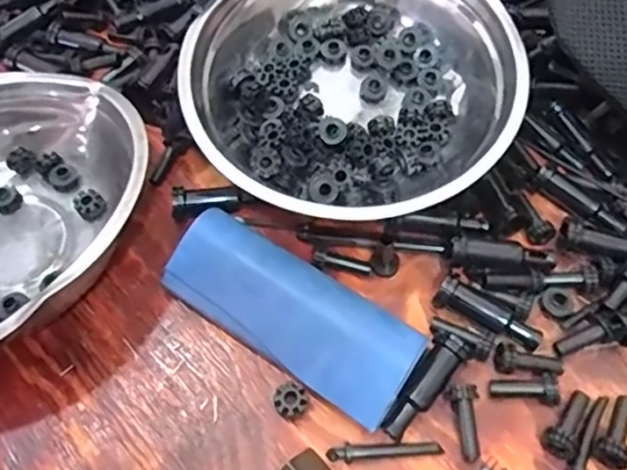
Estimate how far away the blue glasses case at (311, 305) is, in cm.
38.2
